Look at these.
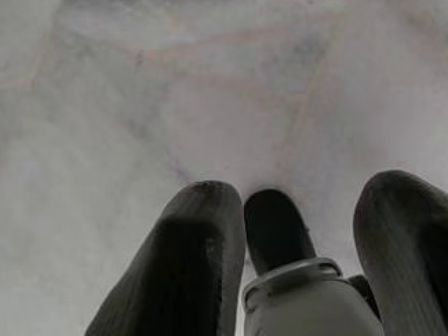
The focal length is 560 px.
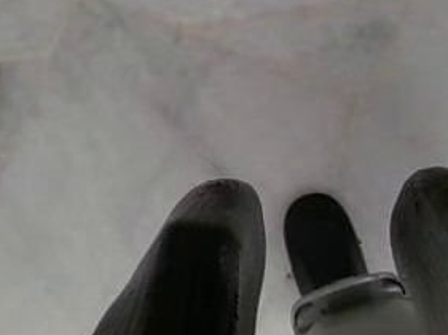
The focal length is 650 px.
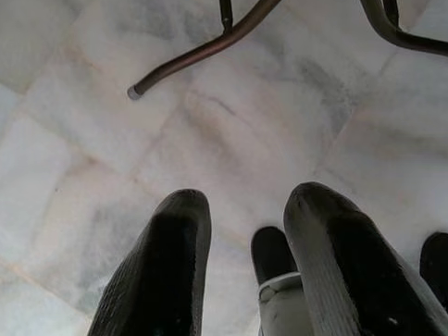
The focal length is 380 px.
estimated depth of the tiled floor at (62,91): 29.4 inches
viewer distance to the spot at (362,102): 27.4 inches
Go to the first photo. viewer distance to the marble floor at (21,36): 27.9 inches
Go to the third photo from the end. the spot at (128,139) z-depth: 27.2 inches
